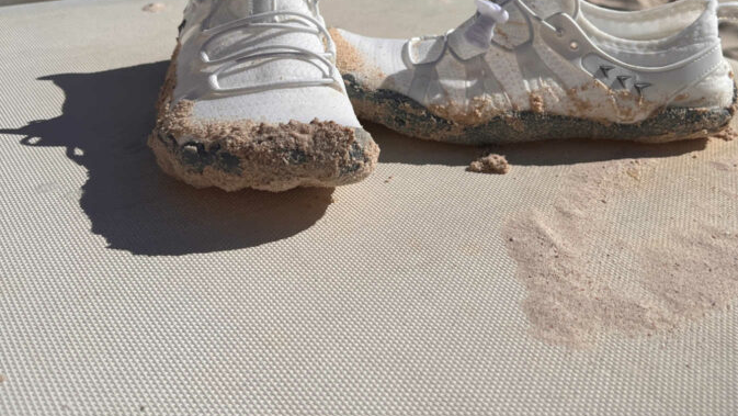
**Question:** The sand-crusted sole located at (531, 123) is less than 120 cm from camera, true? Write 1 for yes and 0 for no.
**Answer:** 1

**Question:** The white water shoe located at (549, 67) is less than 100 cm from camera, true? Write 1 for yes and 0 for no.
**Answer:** 1

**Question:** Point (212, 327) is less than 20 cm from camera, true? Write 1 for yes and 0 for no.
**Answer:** 0

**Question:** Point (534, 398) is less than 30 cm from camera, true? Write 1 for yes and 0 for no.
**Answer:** 0

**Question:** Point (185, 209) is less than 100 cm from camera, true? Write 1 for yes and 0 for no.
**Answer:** 1

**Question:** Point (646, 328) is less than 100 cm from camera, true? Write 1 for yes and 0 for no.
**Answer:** 1

